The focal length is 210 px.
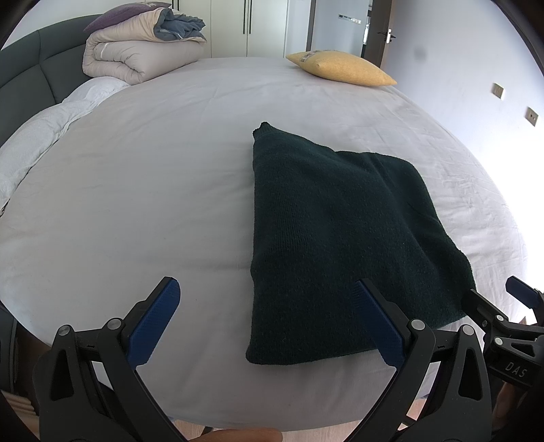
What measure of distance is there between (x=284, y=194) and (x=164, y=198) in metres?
0.18

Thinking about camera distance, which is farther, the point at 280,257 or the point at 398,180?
the point at 398,180

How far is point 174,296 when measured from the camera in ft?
0.32

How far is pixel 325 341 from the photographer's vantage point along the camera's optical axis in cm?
11.8

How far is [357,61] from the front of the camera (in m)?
0.69

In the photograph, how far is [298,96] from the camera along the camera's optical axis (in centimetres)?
57.7

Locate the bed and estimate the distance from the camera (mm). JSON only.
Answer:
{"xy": [135, 203], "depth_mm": 262}

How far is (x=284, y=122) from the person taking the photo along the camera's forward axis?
43.1 centimetres

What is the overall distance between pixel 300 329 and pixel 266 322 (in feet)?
0.07

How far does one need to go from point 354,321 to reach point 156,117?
23.53 inches

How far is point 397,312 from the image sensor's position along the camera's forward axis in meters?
0.07

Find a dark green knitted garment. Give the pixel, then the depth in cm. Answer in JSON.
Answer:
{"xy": [340, 238], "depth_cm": 16.5}

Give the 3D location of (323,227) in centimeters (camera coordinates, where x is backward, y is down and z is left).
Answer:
(-16.9, 0.5, -4.7)

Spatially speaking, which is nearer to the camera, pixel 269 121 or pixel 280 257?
pixel 280 257

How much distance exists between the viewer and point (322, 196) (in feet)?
0.63

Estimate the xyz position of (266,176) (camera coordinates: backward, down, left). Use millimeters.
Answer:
(-206, -44, -1)

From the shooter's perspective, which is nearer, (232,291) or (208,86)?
(232,291)

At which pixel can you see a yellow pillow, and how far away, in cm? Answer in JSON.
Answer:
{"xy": [340, 68], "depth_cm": 71.0}

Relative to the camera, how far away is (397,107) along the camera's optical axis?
619mm

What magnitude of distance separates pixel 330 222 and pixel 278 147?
11.9cm
